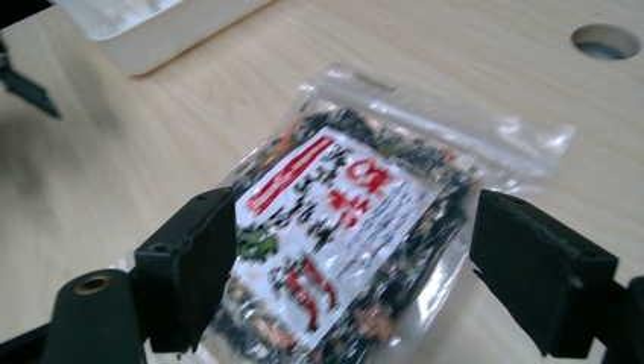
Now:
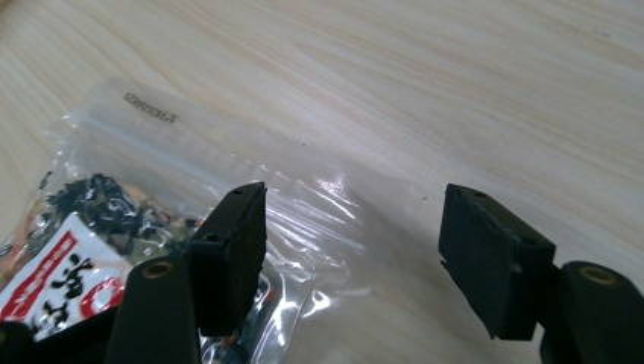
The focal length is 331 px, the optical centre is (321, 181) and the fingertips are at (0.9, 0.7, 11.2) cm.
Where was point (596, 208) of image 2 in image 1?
out of view
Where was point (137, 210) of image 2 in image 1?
[377, 130]
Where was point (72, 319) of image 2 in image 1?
[340, 176]
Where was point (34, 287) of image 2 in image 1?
[306, 159]
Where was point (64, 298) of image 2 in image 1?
[334, 165]
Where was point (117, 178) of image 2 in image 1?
[357, 113]
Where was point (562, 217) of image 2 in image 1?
out of view
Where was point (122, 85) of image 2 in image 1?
[351, 68]
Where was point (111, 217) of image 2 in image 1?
[360, 130]
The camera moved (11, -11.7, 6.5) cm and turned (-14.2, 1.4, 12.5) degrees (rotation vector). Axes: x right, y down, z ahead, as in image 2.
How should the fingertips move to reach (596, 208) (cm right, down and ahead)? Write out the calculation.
In image 1: out of view, so can't triangulate
Estimated depth ≈ 12.2 cm
Right of the camera = (x - centre x) × depth / focal length = (596 - 321) × 12.2 / 331 = 10.1 cm
Down from the camera = (y - centre y) × depth / focal length = (208 - 181) × 12.2 / 331 = 1.0 cm
From the fingertips = (right, down, depth) - fingertips = (10.1, 1.0, 12.2) - (0.9, 0.7, 11.2) = (9.2, 0.3, 1.0) cm
Is that point where the fingertips would close? no
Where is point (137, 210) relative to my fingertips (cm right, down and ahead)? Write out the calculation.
In image 1: (377, 130)
Lens distortion: small
With the camera's turn undone = (377, 130) rotated by (14.2, -1.4, -12.5) degrees = (350, 31)
Parallax in x = 350 - 137 = 213 px
Pixels from centre = 350 - 321 = 29 px
Depth = (focal length × move right - pixels from centre × move ahead) / parallax = (331 × 11 - 29 × 6.5) / 213 = (3641 - 188.5) / 213 = 3452.5 / 213 = 16.2 cm
Right of the camera = (x - centre x) × depth / focal length = (137 - 321) × 16.2 / 331 = -9.0 cm
Down from the camera = (y - centre y) × depth / focal length = (210 - 181) × 16.2 / 331 = 1.4 cm
From the fingertips = (right, down, depth) - fingertips = (-9.0, 1.4, 16.2) - (0.9, 0.7, 11.2) = (-9.9, 0.7, 5.0) cm
Is that point where the fingertips would close? no
